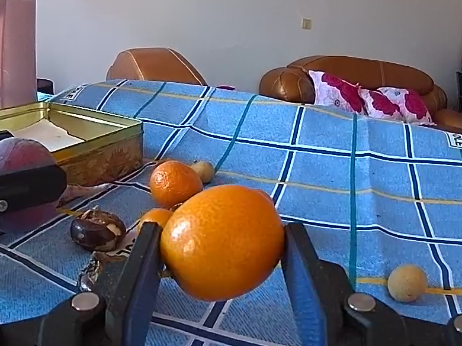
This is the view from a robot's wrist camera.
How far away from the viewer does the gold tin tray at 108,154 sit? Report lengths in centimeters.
roughly 36.1 centimeters
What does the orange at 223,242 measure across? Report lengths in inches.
roughly 1.4 inches
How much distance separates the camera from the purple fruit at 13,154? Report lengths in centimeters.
roughly 15.4 centimeters
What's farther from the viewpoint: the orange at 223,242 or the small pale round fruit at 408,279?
the small pale round fruit
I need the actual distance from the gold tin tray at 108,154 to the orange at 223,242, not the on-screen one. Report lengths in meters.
roughly 0.286 meters
